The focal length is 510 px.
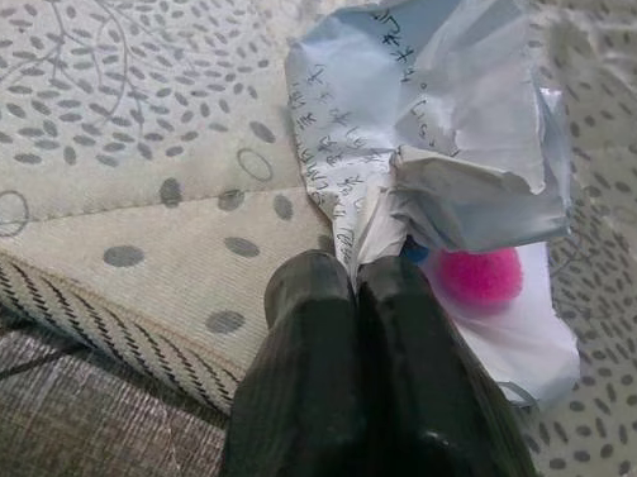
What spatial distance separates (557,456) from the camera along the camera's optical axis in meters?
0.123

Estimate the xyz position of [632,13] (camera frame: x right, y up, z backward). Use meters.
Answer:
(0.194, 0.139, -0.324)

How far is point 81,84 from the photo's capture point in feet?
0.422

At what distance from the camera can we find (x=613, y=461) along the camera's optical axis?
0.130 meters

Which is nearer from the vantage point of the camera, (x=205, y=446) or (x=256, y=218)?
(x=205, y=446)

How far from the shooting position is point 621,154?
0.219 meters

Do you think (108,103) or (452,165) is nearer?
(452,165)

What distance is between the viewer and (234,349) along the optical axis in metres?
0.105

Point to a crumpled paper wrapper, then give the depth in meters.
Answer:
(446, 142), 0.118 meters

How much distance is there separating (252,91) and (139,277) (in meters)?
0.069

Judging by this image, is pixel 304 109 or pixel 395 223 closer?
pixel 395 223

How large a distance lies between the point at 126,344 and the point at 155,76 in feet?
0.258

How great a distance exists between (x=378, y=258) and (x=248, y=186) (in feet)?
0.136

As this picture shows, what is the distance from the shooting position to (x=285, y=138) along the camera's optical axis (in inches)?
5.64

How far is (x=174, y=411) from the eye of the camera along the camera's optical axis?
0.098 m

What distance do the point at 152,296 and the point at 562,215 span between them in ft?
0.269

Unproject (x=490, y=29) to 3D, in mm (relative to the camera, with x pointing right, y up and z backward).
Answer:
(39, 47, -118)

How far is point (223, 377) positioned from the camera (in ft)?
0.323
